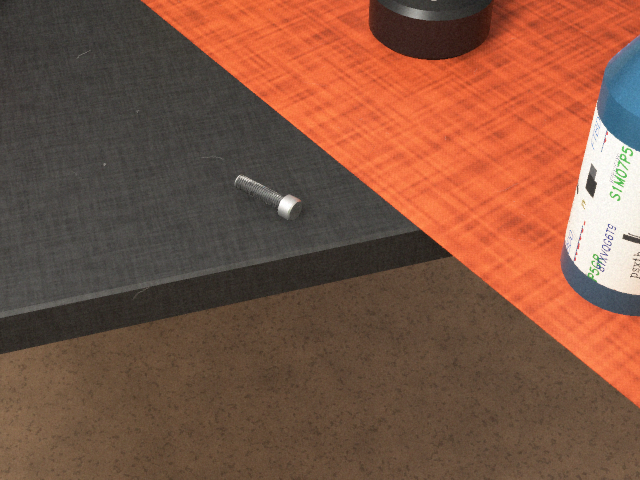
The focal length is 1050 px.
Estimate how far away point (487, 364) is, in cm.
145.9
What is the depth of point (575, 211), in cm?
49.5
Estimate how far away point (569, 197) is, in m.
0.56
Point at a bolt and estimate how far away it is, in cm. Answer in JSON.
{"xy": [270, 197], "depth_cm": 54.7}
